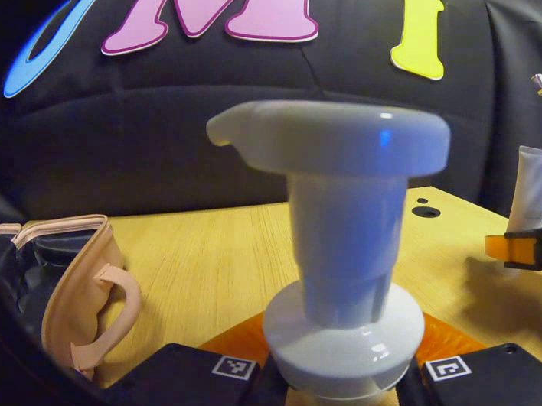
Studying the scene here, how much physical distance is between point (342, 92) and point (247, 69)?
166 mm

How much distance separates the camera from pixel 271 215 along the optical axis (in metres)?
0.423

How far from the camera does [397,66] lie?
345mm

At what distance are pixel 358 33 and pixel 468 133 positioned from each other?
0.397m

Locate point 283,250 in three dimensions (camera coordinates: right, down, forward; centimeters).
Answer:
(1.5, 7.1, 31.8)

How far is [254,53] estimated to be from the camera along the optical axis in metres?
0.311

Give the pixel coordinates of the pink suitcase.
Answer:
(76, 288)

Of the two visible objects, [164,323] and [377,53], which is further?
[377,53]

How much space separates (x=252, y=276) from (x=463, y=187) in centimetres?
61.0

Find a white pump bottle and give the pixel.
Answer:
[341,243]

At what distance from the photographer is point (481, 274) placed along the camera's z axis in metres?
0.198

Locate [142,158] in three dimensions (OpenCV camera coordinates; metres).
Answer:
(-0.228, -0.080, 0.378)

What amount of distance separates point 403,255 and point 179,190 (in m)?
0.381

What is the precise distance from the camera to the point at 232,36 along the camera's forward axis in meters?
0.290

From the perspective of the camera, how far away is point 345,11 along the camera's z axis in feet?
0.941

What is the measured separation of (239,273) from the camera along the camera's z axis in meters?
0.278

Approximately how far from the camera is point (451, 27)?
31.0 cm

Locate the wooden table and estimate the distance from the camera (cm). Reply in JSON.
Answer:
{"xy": [213, 264], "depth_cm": 29.6}

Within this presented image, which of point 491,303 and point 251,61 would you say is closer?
point 491,303
